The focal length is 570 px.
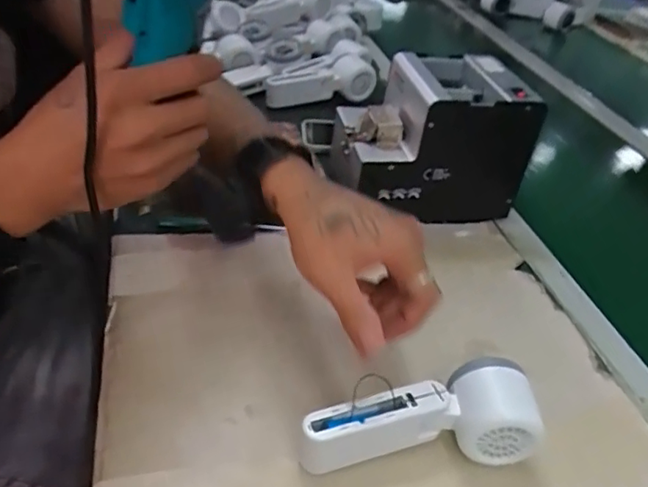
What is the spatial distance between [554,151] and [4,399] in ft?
5.350

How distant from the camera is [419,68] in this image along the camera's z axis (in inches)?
23.15

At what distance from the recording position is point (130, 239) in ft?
1.707

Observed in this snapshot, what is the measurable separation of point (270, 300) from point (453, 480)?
0.202 m

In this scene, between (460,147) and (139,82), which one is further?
(460,147)

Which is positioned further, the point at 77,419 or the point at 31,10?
the point at 77,419

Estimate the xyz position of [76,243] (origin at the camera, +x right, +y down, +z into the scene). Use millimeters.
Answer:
(-285, 0, 651)

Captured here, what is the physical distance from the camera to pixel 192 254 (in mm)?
519

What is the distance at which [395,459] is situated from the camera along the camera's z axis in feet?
1.279

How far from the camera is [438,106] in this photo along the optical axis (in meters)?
0.515

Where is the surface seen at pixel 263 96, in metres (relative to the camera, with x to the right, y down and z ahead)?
(-0.082, -0.200, 0.771)

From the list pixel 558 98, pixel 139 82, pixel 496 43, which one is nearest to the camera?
pixel 139 82

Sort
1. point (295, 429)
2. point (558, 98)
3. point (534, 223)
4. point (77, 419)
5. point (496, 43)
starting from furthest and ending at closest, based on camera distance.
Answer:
point (534, 223) → point (558, 98) → point (496, 43) → point (77, 419) → point (295, 429)

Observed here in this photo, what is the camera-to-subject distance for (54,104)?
346 millimetres

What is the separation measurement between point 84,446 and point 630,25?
4.449ft

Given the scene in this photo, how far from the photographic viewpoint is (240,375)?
43.2 centimetres

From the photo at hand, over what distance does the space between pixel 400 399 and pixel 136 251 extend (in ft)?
0.896

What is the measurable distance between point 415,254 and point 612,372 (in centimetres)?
22.2

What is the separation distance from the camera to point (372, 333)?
36.5cm

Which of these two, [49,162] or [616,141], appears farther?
[616,141]

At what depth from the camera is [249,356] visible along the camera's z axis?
0.446 meters

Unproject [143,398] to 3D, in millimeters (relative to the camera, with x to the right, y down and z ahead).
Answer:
(-129, 110, 405)

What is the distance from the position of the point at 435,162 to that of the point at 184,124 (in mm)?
269
